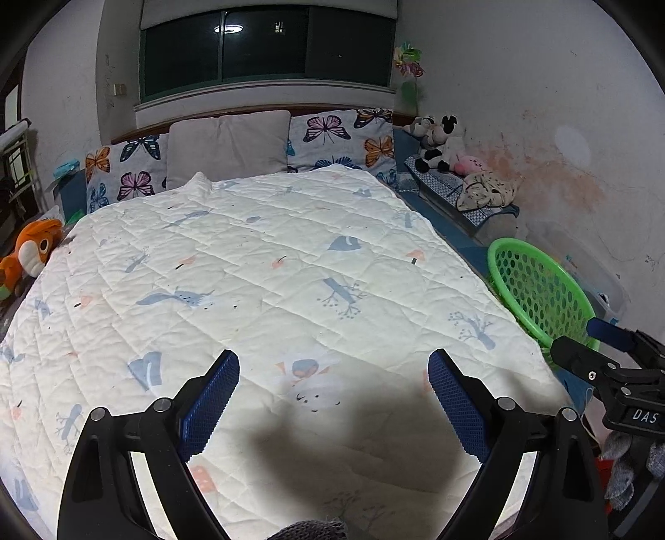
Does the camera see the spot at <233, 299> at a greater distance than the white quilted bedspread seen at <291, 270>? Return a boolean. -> False
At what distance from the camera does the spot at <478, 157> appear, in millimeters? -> About 1069 millimeters.
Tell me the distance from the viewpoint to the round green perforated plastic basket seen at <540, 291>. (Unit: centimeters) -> About 40.6 centimeters.
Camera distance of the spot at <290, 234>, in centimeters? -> About 35.5 centimeters.
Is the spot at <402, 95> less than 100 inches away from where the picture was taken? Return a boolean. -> True
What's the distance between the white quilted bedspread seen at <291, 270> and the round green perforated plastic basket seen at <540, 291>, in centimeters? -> About 49.9 centimeters.
